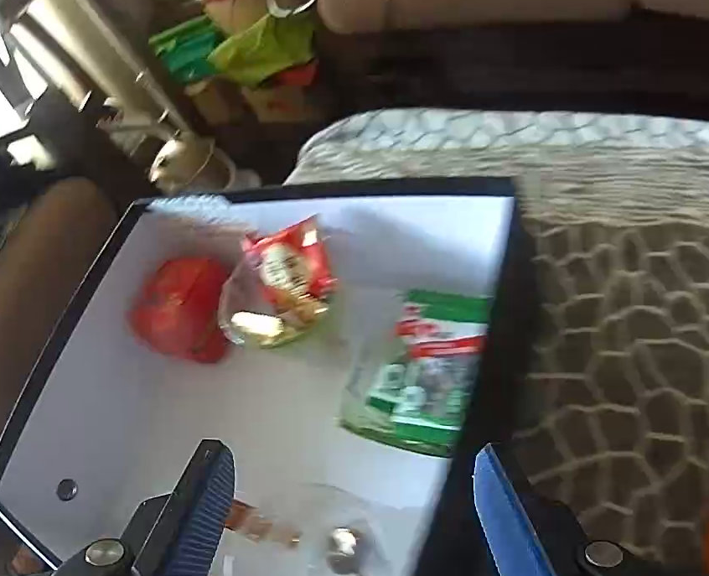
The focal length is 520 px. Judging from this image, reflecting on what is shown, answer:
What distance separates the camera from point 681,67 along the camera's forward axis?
28.85 inches

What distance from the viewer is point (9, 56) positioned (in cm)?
84.9

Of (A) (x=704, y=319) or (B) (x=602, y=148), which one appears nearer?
(A) (x=704, y=319)

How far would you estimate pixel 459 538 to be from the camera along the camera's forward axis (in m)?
0.259

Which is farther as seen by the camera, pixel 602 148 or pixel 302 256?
pixel 602 148

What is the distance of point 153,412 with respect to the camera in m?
0.470

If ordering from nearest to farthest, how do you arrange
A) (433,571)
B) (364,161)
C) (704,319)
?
(433,571) → (704,319) → (364,161)

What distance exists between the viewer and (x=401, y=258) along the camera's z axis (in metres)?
0.383

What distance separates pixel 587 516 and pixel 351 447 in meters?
0.181

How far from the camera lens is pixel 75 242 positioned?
32.22 inches

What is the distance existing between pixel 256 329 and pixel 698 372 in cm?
33.2

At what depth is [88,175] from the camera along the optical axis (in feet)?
2.755

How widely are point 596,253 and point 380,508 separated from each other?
0.869 feet

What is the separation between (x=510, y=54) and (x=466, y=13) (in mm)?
117

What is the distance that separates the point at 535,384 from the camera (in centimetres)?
35.6

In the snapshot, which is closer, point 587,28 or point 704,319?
point 704,319

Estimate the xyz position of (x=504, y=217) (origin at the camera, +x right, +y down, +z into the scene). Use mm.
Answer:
(92, -44, 309)

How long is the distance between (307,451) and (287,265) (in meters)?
0.146

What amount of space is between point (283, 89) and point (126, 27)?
45.2 cm

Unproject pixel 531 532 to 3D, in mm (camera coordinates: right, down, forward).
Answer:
(33, 44, 84)

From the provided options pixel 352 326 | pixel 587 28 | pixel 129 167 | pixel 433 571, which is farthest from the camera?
pixel 129 167

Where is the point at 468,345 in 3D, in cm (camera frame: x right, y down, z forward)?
(8.1, 4.1, 36.1)

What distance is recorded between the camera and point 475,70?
3.144 ft
